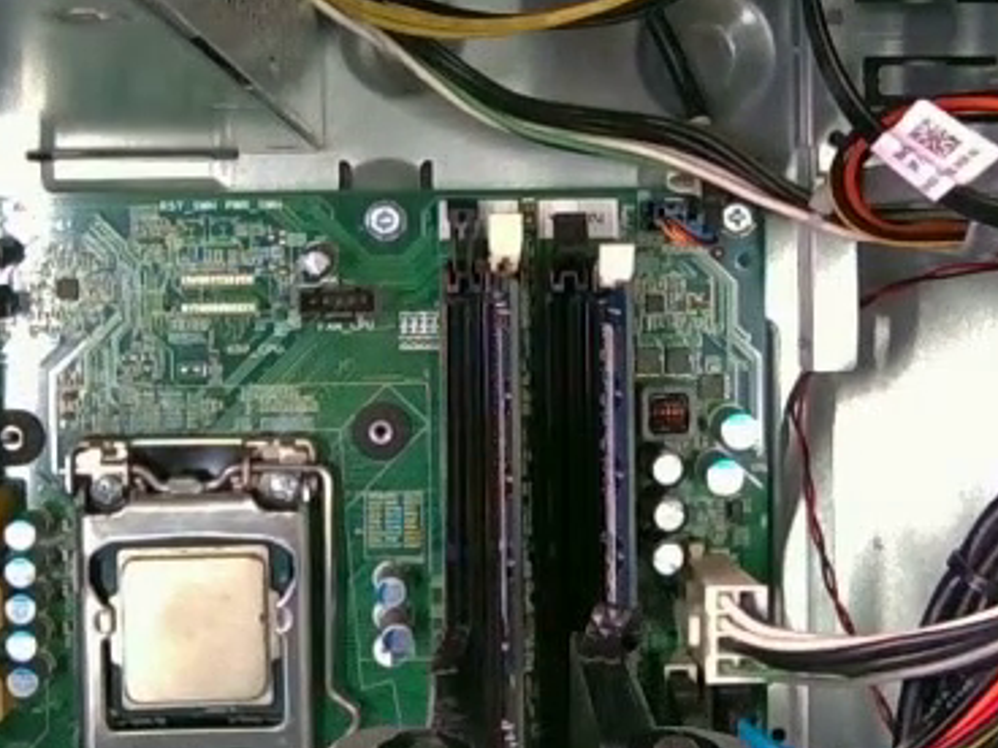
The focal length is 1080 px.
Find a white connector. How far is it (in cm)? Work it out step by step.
Pixel: (720, 586)
Endpoints: (724, 556), (724, 684)
Span in the image = 684 - 556 = 128 px
Actual span: about 2.3 cm
Depth = focal length * actual span / span in the image = 1080 * 2.3 / 128 = 19.4 cm
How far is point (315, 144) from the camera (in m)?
0.218
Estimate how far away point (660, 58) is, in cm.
23.3
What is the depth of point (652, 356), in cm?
22.2
